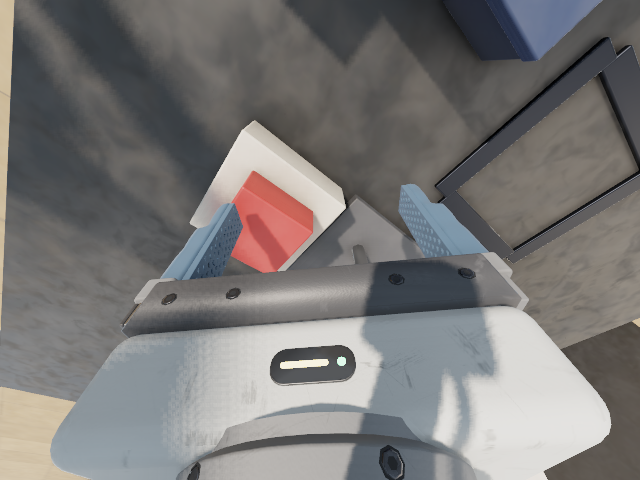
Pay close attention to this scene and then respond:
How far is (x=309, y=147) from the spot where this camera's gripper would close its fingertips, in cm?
9.9

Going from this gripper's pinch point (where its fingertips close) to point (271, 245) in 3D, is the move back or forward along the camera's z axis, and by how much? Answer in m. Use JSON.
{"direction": "forward", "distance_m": 0.039}

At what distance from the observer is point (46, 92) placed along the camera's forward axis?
0.203 m

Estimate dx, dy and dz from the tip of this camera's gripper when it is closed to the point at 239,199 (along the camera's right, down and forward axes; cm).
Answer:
(-5.9, -0.8, 1.4)

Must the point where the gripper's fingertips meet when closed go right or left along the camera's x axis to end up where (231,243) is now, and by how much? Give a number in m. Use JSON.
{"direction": "left", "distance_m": 0.054}

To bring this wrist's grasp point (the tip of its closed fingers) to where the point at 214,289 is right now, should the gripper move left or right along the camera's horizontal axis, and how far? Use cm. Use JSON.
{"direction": "left", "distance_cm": 3.3}

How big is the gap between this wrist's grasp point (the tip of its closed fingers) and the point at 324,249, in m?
0.136

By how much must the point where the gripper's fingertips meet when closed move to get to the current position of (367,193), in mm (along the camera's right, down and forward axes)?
(54, -29, 101)

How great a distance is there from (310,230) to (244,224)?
53mm

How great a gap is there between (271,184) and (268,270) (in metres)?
0.078

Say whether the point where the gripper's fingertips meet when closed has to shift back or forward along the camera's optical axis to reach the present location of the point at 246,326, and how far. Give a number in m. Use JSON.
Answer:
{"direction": "back", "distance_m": 0.098}

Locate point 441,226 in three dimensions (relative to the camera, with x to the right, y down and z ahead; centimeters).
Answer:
(5.7, -0.6, 11.1)

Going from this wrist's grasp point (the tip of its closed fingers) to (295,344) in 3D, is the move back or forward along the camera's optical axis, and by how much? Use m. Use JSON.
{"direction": "back", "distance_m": 0.105}

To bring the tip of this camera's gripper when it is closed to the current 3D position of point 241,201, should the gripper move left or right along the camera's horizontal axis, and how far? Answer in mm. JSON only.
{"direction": "left", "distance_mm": 58}

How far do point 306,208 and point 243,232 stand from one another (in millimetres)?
60

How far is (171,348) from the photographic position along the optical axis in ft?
0.195

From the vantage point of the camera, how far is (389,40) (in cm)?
18.6

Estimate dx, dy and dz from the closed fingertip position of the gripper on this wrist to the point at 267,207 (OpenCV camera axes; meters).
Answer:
(-0.039, -0.002, 0.018)

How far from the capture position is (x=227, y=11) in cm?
17.5

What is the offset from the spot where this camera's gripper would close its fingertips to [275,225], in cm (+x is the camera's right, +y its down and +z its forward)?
(-3.5, 1.1, 2.7)
